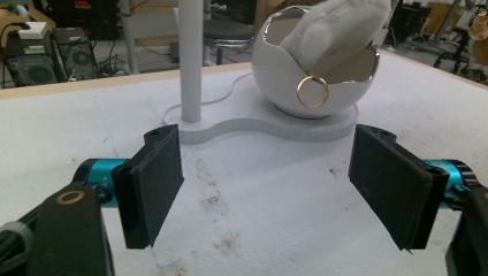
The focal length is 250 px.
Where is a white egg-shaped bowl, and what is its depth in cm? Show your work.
Position in the image: (314, 100)
Opposite edges: (257, 36), (358, 98)
Apparent span = sqrt((358 - 257)**2 + (98 - 36)**2) = 119 px
Physical span ~ 12.3 cm
Depth = focal length * physical span / apparent span = 250 * 12.3 / 119 = 25.8 cm
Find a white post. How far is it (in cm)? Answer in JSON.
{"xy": [185, 24], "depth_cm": 20.7}
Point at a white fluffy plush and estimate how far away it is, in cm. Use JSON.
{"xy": [341, 24], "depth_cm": 21.0}
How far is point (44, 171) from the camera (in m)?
0.199
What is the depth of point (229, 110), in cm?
28.5
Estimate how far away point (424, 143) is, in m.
0.303
